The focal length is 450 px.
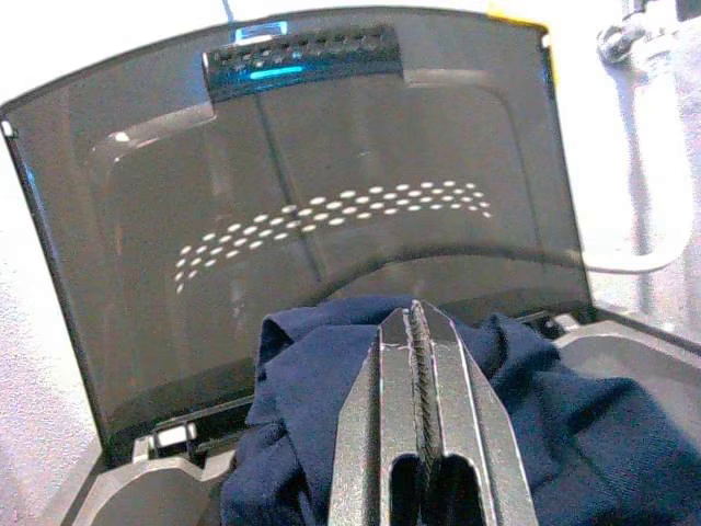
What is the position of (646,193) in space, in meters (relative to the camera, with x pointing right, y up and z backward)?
(0.440, 0.102, -0.664)

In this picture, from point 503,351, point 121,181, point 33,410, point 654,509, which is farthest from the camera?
point 33,410

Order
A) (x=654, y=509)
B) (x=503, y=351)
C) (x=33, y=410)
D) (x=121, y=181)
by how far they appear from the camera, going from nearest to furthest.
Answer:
(x=654, y=509) < (x=503, y=351) < (x=121, y=181) < (x=33, y=410)

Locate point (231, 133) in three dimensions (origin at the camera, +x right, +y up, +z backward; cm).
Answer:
(-9.7, 10.1, -34.9)

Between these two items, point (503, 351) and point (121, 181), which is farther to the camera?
point (121, 181)

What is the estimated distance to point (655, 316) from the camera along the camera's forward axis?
28.75 inches

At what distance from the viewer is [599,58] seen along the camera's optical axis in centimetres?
61.0

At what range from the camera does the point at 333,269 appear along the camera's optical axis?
1.293ft

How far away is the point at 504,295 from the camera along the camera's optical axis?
0.424 meters

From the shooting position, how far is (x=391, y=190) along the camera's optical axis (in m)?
0.389

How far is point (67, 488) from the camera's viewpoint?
0.312 m

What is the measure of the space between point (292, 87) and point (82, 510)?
1.101 feet

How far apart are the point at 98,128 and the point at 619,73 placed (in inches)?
25.63

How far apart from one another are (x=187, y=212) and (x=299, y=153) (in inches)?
4.00

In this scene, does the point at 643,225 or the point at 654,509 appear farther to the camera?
the point at 643,225

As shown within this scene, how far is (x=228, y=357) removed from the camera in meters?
0.381

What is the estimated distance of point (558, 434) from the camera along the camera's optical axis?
21.1 cm

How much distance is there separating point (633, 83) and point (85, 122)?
2.190 feet

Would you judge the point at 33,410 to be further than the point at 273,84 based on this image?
Yes

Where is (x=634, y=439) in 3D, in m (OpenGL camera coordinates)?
(0.123, -0.078, -0.193)

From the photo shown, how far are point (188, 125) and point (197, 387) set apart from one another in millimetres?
215

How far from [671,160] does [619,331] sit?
1.277 feet

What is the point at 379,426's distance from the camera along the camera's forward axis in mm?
72
